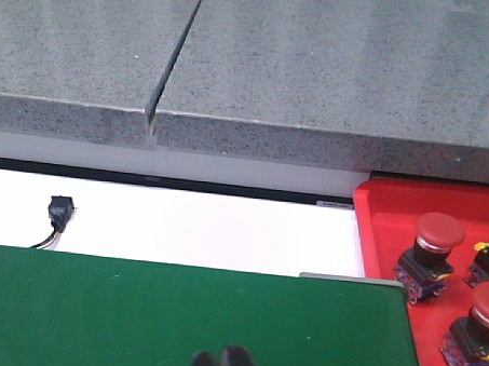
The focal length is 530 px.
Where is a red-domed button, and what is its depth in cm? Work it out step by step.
Location: (439, 229)
Endpoints: (417, 230), (463, 230)
Apparent size = 463 - 417 = 46 px
Actual size ≈ 3.5 cm
Distance = focal length × actual size / apparent size = 530 × 3.5 / 46 = 40.3 cm
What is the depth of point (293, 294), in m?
0.377
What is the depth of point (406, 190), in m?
0.532
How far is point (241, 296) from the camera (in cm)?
37.3
